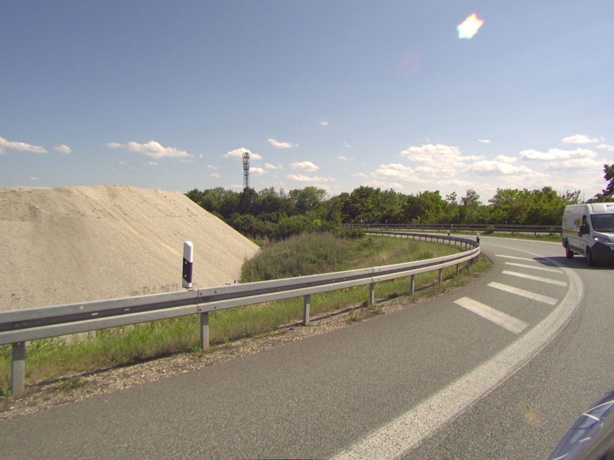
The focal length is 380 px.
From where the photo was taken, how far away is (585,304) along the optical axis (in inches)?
304

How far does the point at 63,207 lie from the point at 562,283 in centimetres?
3110

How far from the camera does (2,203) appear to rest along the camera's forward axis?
2577 cm

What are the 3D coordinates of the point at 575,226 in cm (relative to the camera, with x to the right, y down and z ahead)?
(1231, -17, 1810)

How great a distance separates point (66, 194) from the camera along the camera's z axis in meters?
29.8

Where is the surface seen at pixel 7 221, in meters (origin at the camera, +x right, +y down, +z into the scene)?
(-19.97, -0.52, 24.47)

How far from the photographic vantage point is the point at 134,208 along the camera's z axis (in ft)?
117

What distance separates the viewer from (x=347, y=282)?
23.0 ft

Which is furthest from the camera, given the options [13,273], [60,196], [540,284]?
[60,196]

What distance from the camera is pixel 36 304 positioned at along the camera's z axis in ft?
68.0

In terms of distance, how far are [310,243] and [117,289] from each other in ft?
70.8

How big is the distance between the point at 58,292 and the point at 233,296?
13.7 metres

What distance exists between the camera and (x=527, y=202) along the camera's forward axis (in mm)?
61498

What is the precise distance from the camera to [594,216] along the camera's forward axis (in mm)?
16130

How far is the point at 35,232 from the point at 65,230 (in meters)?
1.75

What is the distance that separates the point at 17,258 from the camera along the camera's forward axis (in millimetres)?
22500

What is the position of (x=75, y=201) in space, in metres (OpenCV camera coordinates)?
(-18.77, -2.26, 29.97)

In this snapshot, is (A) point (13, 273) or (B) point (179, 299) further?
(B) point (179, 299)

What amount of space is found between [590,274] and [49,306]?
2511 cm

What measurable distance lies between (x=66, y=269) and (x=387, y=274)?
2289 cm

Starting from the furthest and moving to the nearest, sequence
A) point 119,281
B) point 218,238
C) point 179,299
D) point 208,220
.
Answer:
point 208,220 → point 218,238 → point 179,299 → point 119,281

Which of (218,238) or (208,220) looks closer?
(218,238)

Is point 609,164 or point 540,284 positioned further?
point 609,164
